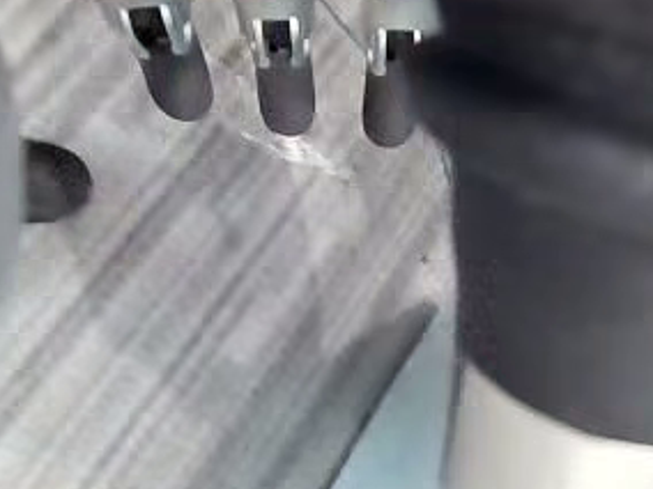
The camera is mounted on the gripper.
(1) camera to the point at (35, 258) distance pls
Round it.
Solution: around 57 centimetres
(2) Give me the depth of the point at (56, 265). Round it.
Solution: around 58 centimetres
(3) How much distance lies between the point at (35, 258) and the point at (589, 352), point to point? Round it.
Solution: around 57 centimetres
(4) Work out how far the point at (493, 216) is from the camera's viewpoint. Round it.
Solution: around 6 centimetres
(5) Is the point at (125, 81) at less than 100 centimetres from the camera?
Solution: yes
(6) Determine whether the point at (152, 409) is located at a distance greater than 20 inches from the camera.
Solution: yes
